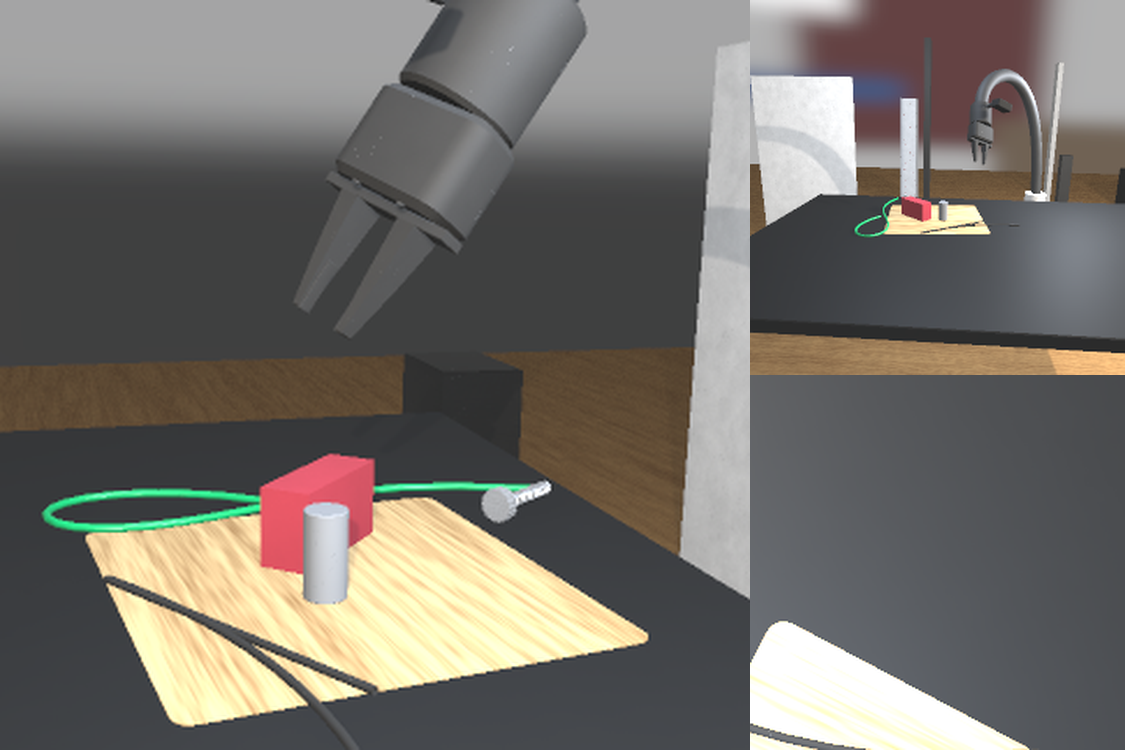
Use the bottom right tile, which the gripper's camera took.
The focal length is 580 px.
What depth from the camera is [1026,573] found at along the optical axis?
1.523 ft

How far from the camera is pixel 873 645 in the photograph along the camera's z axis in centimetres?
39.1

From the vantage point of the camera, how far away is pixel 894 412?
1.474ft

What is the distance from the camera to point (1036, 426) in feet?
1.66

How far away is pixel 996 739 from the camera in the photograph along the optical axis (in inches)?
16.28
